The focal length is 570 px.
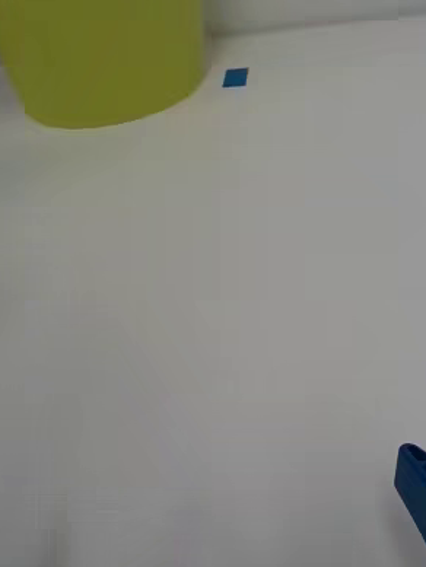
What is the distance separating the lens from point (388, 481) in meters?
0.194

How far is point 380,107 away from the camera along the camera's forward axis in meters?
0.405

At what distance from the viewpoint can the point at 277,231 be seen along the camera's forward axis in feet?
1.014

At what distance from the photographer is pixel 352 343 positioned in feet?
0.798

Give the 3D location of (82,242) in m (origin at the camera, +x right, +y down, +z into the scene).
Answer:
(-0.074, -0.023, 0.322)

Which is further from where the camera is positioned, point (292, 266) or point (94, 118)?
point (94, 118)

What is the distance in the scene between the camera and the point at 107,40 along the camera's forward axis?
396mm

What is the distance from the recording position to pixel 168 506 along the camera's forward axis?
7.70 inches

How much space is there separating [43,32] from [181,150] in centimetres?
12.5

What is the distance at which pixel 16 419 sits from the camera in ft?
0.760

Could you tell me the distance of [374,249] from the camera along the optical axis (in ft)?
0.945

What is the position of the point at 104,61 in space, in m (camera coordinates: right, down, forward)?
(-0.077, -0.157, 0.405)

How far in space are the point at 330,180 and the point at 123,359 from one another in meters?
0.170

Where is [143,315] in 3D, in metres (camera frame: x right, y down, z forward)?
(-0.033, 0.015, 0.271)

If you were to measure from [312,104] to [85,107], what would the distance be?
16.8cm

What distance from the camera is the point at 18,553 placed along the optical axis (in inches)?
7.38

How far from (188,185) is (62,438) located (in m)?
0.186

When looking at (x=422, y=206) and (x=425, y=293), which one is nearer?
(x=425, y=293)

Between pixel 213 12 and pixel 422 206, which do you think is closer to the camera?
pixel 422 206

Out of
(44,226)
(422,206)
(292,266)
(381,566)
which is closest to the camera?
(381,566)

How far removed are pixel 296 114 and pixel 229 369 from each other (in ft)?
0.786

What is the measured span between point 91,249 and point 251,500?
17.4cm

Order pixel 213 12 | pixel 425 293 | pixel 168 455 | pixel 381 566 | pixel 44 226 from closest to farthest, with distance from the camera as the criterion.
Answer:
pixel 381 566, pixel 168 455, pixel 425 293, pixel 44 226, pixel 213 12
